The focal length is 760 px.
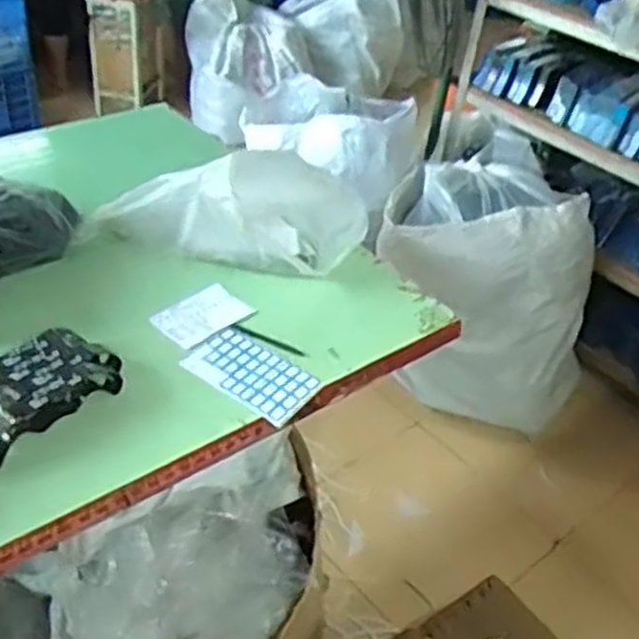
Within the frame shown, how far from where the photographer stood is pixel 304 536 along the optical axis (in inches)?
55.48

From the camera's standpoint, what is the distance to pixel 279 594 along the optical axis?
118.7cm

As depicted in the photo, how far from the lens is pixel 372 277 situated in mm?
1422

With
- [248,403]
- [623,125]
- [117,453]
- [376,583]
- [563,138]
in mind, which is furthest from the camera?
[563,138]

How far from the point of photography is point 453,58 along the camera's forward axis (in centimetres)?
258.3

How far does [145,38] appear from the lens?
2.689 metres

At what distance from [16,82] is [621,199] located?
75.48 inches

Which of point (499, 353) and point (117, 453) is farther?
point (499, 353)

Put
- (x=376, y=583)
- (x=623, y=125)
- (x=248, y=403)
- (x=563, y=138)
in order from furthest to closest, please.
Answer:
(x=563, y=138)
(x=623, y=125)
(x=376, y=583)
(x=248, y=403)

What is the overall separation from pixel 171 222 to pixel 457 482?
110.2cm

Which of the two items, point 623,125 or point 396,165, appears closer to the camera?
point 623,125

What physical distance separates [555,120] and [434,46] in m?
0.669

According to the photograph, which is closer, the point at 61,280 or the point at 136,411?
the point at 136,411

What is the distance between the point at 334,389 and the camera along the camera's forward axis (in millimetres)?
1211

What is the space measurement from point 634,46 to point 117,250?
4.374ft

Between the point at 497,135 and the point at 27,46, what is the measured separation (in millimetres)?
1444

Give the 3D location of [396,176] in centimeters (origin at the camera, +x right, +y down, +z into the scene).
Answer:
(23.0, -42.9, 229.1)

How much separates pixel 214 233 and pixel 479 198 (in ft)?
2.891

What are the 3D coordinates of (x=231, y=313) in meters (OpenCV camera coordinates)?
(-0.149, -0.010, 1.278)

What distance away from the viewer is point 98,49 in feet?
8.774

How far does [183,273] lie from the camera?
52.13 inches

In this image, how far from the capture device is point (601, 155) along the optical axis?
2.088 meters

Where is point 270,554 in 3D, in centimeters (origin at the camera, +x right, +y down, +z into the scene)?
(-7.8, 37.4, 120.5)
